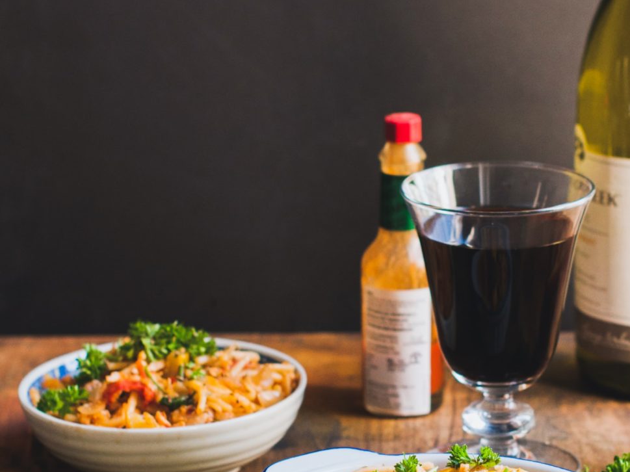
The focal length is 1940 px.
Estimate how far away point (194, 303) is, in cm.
116.7
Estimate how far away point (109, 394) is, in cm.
85.0
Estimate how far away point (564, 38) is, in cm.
110.2
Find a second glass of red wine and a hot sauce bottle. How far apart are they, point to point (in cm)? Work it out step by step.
Second glass of red wine: at (498, 285), depth ≈ 83.1 cm
Hot sauce bottle: at (397, 292), depth ≈ 90.4 cm
Gap in the image plane ≈ 4.5 cm
Depth gap = 90.4 - 83.1 = 7.3 cm
Straight-line distance = √(gap in the image plane² + depth gap²) = √(4.5² + 7.3²) = 8.6 cm
